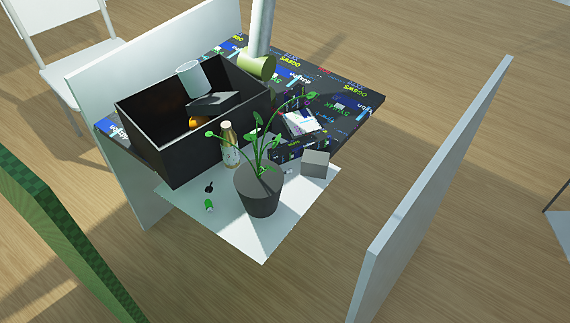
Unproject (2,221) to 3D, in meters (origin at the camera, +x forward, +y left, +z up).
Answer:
(1.892, 1.354, -0.285)

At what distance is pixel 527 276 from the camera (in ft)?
5.546

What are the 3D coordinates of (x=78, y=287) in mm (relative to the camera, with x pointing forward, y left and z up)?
(1670, 871, -533)

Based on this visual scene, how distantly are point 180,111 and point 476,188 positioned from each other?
151.5 centimetres

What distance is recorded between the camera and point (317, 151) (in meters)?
1.166

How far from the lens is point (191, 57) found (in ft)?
5.123

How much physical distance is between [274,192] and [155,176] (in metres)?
0.906

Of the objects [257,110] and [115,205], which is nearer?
[257,110]

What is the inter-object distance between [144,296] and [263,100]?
1.012m

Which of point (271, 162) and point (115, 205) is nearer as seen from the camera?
point (271, 162)

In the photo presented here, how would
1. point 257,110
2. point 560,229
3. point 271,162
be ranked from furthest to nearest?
point 560,229 → point 257,110 → point 271,162

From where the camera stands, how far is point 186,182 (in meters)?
1.171

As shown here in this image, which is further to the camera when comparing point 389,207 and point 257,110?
point 389,207

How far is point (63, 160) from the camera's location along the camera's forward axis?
2145 mm

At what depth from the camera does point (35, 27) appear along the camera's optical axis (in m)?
1.807

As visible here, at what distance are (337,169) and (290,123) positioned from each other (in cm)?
22.8

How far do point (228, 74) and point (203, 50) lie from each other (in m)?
0.333

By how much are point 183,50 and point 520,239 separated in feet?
5.545

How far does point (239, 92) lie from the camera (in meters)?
1.295

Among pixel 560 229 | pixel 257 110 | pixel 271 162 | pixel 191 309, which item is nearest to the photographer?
pixel 271 162

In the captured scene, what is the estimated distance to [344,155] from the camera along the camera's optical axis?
2.160 metres

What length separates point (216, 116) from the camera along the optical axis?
1.356m

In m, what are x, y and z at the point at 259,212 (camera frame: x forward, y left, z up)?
(1.053, 0.069, -0.135)
